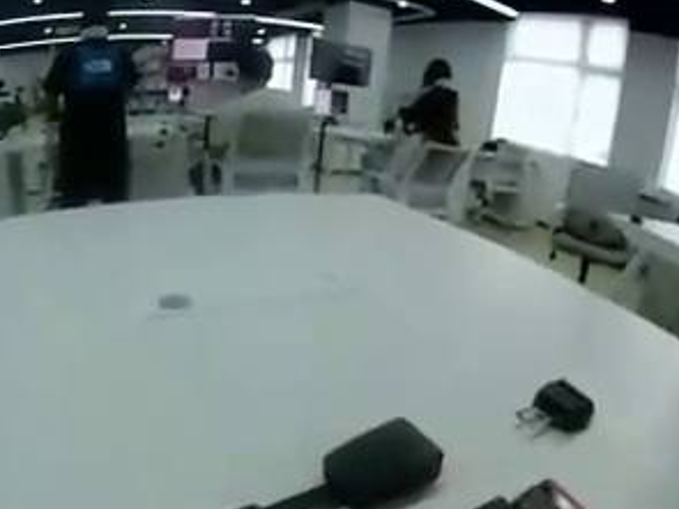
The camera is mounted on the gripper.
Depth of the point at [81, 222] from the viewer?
about 2.7 feet

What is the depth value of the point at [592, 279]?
about 10.1 feet

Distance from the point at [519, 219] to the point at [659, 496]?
about 15.4 feet

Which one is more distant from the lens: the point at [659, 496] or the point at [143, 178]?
the point at [143, 178]

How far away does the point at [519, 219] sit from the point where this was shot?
about 15.5 feet

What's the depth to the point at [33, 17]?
about 15.1 feet

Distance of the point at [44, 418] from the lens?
about 1.0 feet

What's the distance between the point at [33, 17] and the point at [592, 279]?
about 21.0 feet

